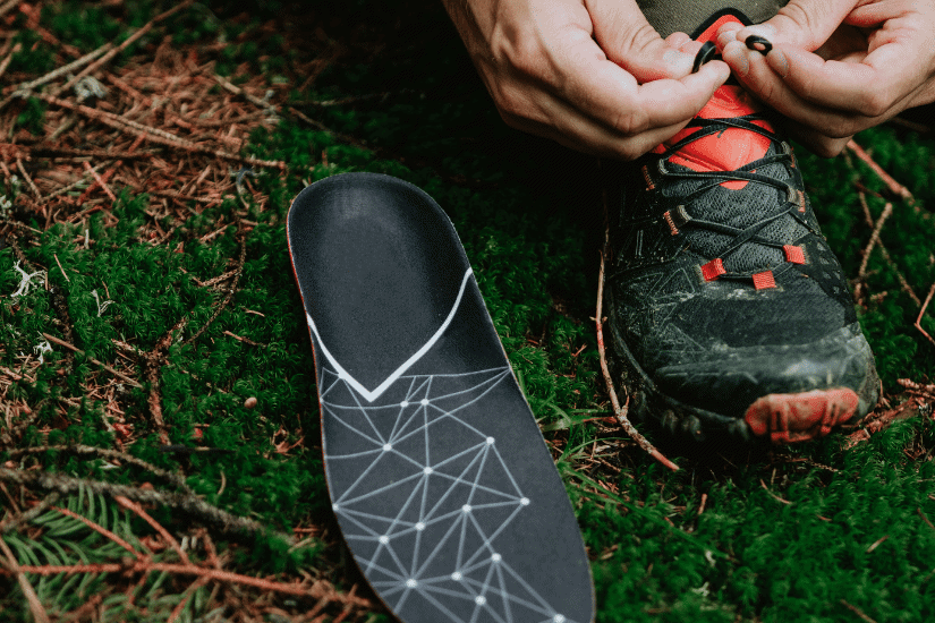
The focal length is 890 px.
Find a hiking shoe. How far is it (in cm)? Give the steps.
Pixel: (731, 284)
Endpoints: (698, 32), (772, 440)
Apparent size = √((772 − 698)² + (440 − 32)²) = 415 px
Physical size ≈ 21.3 cm
Distance from the camera = focal length × physical size ÷ apparent size = 890 × 21.3 ÷ 415 = 45.7 cm
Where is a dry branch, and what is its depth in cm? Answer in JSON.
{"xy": [91, 486], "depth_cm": 38.9}
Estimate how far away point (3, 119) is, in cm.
54.0
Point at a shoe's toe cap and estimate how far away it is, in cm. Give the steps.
Pixel: (780, 384)
Endpoints: (657, 386), (878, 381)
Apparent size = √((878 − 657)² + (386 − 381)²) = 221 px
Physical size ≈ 10.3 cm
Distance from the camera = focal length × physical size ÷ apparent size = 890 × 10.3 ÷ 221 = 41.5 cm
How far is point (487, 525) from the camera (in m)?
0.39
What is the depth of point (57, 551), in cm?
38.0
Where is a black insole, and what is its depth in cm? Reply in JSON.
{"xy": [433, 434], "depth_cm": 42.8}
